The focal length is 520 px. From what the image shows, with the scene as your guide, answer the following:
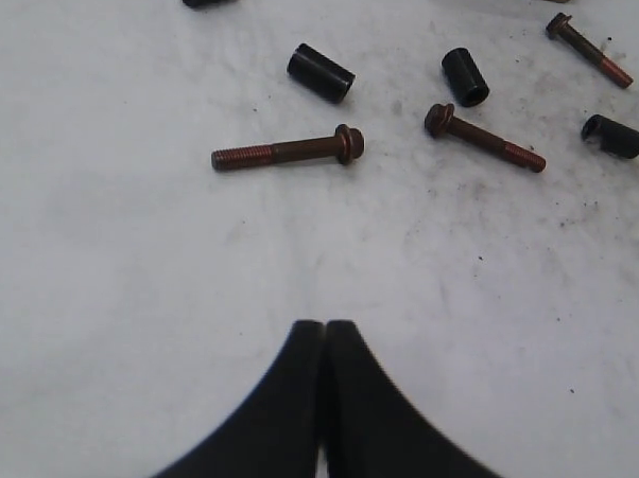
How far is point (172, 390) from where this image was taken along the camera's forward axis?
0.601 feet

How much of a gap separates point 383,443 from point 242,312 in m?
0.139

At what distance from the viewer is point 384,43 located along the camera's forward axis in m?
0.327

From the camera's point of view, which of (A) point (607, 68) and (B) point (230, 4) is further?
(A) point (607, 68)

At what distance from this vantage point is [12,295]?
18.4 centimetres

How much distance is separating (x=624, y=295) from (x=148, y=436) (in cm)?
23.6

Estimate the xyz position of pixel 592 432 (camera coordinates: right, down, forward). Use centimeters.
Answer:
(11.4, 8.1, 22.4)

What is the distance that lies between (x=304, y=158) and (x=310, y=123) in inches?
1.10

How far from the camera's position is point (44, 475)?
160 mm

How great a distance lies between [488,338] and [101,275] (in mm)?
162

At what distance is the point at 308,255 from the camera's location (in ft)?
0.747

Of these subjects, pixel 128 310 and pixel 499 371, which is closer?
pixel 128 310

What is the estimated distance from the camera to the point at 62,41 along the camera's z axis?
24.9 centimetres

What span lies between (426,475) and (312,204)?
0.186 m

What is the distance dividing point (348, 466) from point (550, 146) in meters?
0.300

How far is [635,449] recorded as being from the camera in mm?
225

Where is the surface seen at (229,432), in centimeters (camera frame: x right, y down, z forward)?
(-1.2, 2.6, 7.3)

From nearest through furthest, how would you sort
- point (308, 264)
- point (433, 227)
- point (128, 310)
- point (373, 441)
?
point (373, 441) < point (128, 310) < point (308, 264) < point (433, 227)

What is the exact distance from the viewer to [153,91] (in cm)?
25.0

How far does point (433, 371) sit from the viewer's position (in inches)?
8.52

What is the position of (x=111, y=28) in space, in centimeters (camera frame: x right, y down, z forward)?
(-10.5, -10.7, 26.3)

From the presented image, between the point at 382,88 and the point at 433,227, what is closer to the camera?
the point at 433,227

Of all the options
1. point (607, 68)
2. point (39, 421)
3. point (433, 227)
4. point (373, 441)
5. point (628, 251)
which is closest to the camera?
point (373, 441)
